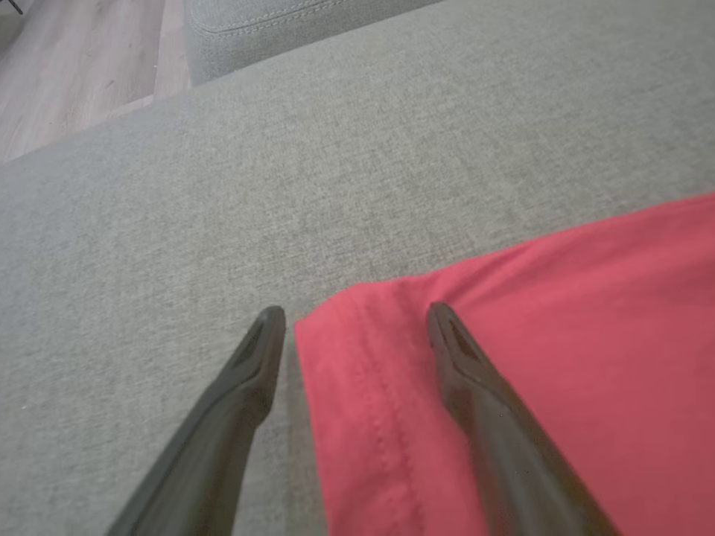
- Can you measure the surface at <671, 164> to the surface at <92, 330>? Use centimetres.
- 20 centimetres
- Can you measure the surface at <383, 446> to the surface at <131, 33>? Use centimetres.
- 155 centimetres
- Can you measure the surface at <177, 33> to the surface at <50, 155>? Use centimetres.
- 114 centimetres
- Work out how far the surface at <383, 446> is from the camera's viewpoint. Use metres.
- 0.08 metres
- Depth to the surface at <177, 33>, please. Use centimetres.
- 109 centimetres
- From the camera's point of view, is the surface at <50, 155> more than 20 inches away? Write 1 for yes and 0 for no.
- 0
